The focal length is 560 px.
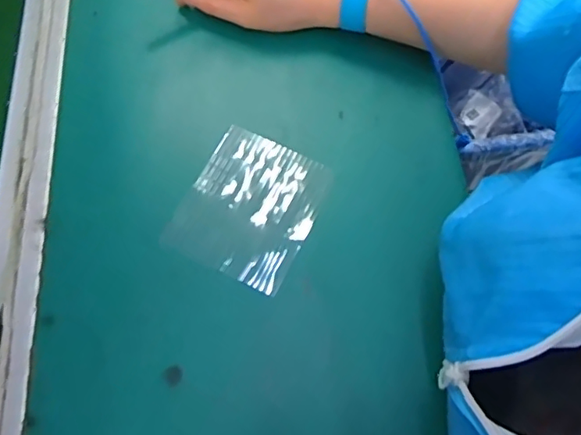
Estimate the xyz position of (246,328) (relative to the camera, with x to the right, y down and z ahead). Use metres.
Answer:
(-0.028, 0.070, 0.367)

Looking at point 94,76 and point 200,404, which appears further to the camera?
point 94,76

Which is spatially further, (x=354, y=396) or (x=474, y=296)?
(x=354, y=396)

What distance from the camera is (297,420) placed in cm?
34.9

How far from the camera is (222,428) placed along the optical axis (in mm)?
347

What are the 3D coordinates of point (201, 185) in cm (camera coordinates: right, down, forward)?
(-6.5, -2.4, 40.7)

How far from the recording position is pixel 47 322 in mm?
373

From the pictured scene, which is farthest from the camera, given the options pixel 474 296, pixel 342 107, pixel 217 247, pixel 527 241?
pixel 342 107

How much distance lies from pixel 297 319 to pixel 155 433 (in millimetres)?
107

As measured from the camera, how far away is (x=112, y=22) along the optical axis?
460mm

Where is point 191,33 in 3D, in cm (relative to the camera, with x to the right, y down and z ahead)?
(-8.3, -15.4, 46.1)

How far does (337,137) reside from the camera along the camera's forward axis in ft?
1.394

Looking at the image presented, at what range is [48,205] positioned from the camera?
40.0 centimetres

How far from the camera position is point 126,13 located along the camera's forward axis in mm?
463

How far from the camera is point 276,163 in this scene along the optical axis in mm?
419

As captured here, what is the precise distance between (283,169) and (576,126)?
20.2 centimetres

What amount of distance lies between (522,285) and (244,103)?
0.871 ft

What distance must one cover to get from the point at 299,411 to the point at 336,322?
0.058m

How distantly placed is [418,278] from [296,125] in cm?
14.6

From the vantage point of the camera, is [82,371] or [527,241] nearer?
[527,241]

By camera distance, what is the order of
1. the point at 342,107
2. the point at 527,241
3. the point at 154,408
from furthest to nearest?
1. the point at 342,107
2. the point at 154,408
3. the point at 527,241

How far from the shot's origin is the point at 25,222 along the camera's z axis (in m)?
0.398

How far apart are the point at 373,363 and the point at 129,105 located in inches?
10.31
